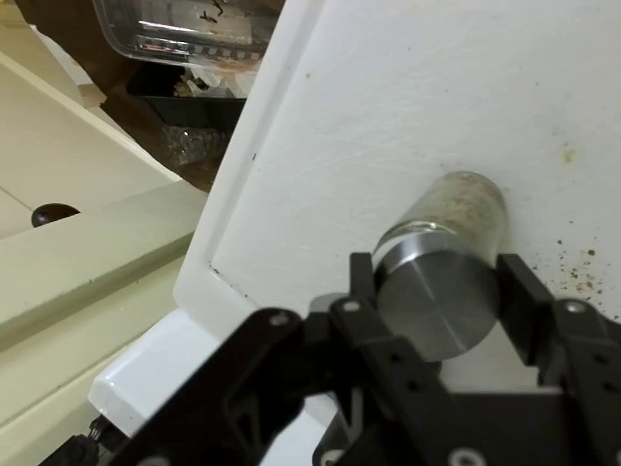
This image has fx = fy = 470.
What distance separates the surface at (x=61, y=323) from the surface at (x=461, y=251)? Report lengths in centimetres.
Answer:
about 40.3 cm
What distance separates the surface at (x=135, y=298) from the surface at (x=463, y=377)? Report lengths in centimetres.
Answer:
about 34.6 cm
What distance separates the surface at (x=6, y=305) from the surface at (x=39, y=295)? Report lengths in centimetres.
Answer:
about 2.6 cm
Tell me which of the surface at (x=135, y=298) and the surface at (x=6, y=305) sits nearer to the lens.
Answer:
the surface at (x=6, y=305)
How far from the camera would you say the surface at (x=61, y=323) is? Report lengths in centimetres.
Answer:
about 44.1 cm
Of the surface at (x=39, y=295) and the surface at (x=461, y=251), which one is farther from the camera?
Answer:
the surface at (x=39, y=295)
